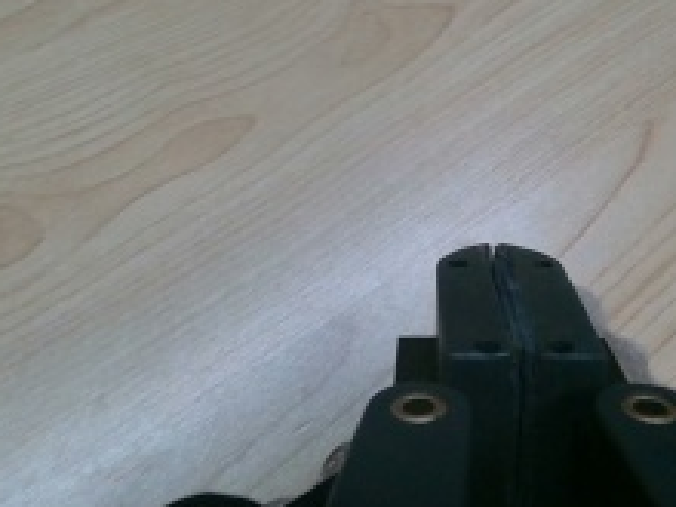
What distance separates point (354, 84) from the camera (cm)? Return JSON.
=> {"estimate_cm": 17.1}
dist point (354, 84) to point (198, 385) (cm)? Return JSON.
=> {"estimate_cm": 8.5}
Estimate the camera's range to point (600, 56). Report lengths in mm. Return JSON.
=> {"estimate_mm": 179}
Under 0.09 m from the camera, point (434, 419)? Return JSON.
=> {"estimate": true}
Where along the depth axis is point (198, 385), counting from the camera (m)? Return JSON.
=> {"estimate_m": 0.133}
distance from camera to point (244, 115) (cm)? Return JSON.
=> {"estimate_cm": 16.6}
